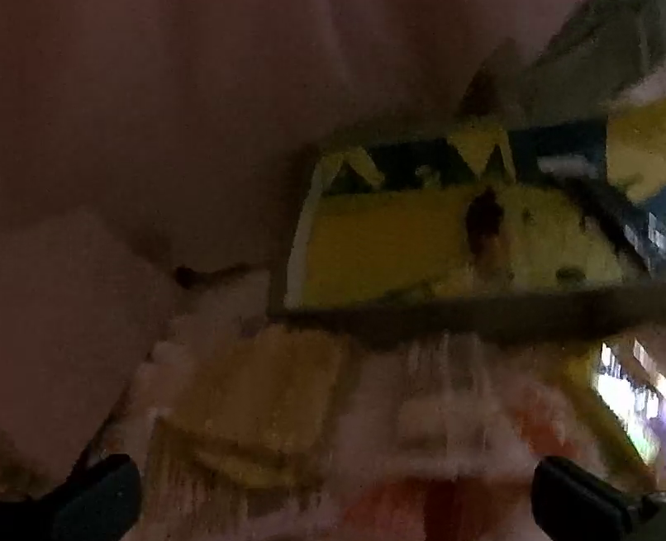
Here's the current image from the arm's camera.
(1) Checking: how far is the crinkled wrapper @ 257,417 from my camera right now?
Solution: ~0.281m
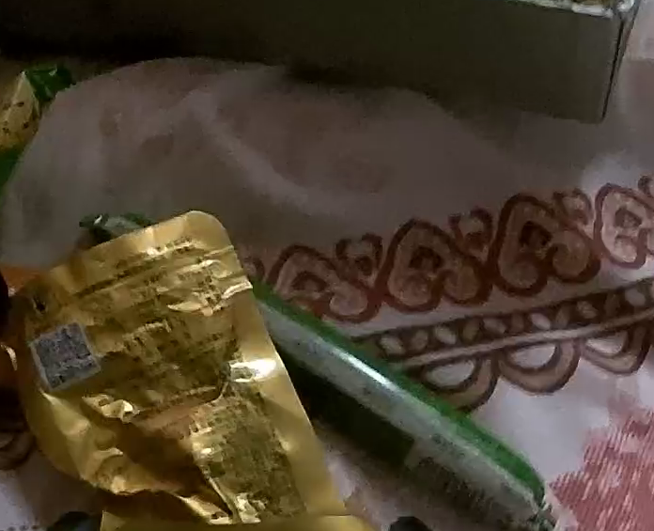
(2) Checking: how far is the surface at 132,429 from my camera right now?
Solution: ~0.126m
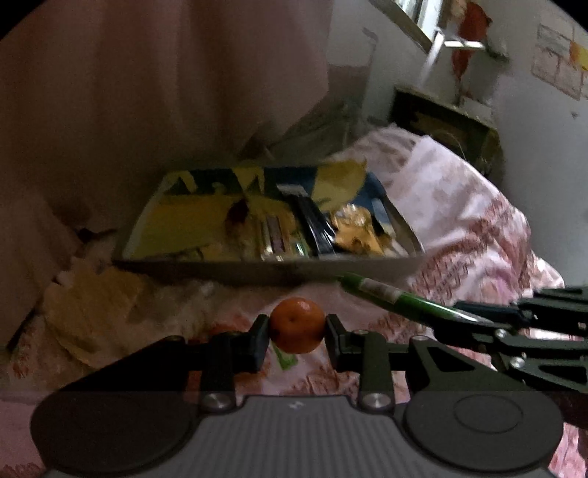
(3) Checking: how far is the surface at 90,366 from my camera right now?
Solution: ~0.154m
